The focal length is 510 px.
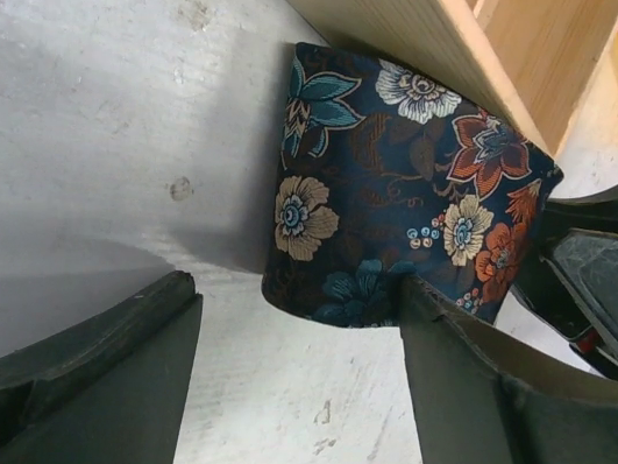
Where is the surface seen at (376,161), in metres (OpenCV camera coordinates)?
(0.019, -0.019, 0.139)

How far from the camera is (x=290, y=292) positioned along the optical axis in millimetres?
150

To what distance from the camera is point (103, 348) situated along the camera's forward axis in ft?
0.291

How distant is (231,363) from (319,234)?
0.066m

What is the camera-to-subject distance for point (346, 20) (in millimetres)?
141

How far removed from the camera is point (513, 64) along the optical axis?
0.688 feet

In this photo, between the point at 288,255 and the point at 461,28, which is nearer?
the point at 461,28

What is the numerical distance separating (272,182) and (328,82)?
41 millimetres

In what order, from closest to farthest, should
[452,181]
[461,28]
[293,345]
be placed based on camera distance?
[461,28] < [452,181] < [293,345]

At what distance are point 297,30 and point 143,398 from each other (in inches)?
4.37

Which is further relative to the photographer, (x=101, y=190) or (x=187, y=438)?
(x=187, y=438)

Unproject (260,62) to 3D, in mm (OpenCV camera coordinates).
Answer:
(-14, -49, 146)

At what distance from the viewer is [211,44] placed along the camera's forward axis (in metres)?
0.134

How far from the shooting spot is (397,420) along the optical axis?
29.8 cm

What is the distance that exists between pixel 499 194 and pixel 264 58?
84 millimetres

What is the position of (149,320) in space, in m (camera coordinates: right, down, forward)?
(-0.033, 0.018, 0.106)

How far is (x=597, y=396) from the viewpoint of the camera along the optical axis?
2.40 inches

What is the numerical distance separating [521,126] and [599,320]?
0.071 m

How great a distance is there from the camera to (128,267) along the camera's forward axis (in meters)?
0.138

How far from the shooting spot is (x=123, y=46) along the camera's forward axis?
118mm

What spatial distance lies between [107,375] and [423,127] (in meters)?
0.101

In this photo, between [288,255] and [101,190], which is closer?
[101,190]

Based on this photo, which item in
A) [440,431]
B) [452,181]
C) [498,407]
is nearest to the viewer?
[498,407]
